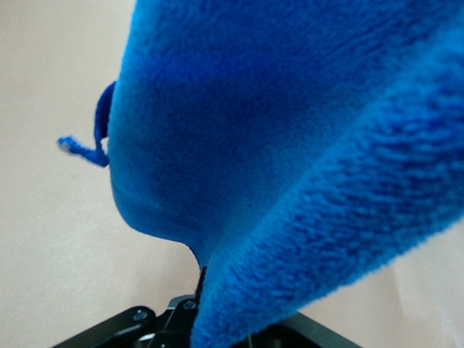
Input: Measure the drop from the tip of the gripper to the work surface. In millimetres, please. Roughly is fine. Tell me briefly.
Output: The drop is 224 mm.
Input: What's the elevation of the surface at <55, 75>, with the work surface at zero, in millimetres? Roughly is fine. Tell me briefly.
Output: Its height is 0 mm.
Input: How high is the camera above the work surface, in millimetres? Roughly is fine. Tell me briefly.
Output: The camera is at 387 mm.
